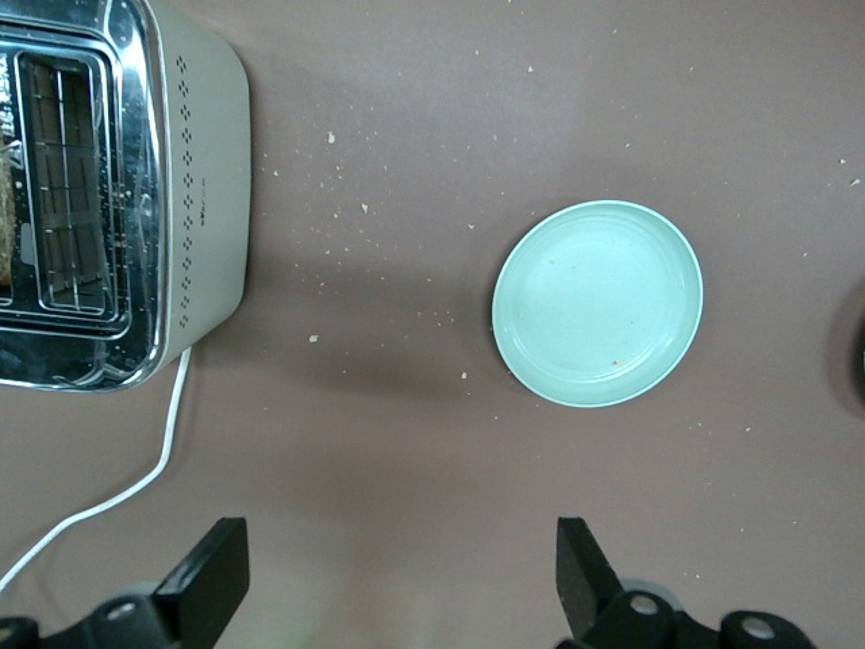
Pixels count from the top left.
Suppose the camera sits at the origin with axes x right, y down, z forward. Where, in cm, is the toaster? (-16.5, -12.2, 27.5)
